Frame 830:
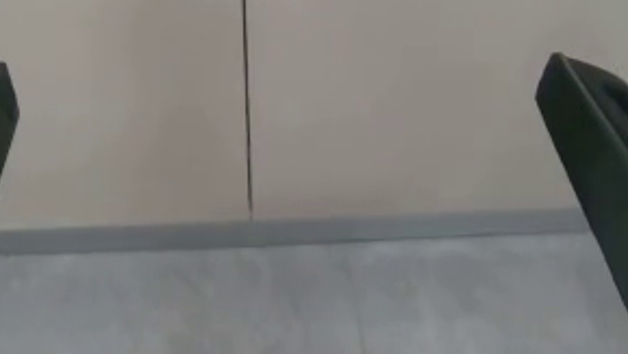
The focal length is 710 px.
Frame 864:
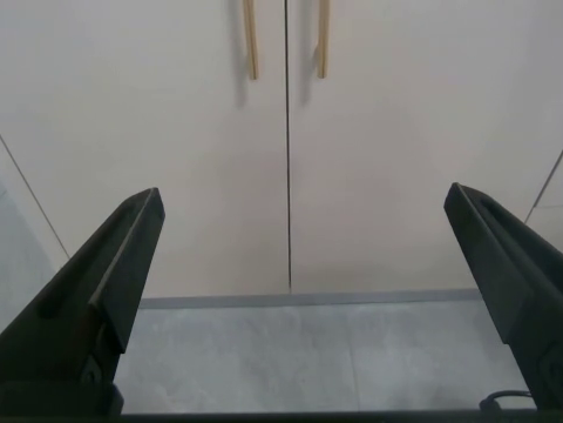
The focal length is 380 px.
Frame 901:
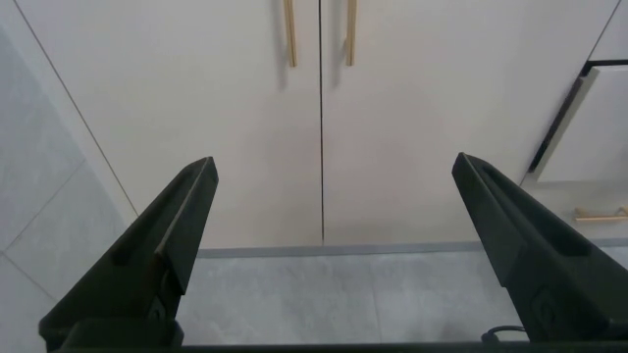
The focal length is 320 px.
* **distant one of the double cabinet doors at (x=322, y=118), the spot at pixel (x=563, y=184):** the spot at pixel (x=563, y=184)
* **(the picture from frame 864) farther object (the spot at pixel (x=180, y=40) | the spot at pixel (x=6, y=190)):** the spot at pixel (x=6, y=190)
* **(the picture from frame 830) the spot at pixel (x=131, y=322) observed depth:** 83.1 centimetres
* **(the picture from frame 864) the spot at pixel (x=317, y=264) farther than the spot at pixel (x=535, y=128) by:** 17.3 centimetres
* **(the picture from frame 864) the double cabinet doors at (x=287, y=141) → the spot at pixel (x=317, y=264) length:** 26.1 centimetres
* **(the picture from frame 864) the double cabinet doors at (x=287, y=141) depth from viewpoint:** 52.3 centimetres
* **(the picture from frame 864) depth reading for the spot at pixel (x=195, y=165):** 54.0 centimetres
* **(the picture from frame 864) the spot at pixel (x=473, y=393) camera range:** 70.9 centimetres
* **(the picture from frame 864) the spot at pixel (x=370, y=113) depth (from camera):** 49.6 centimetres
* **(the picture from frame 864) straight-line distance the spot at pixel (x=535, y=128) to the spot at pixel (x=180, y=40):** 47.5 centimetres
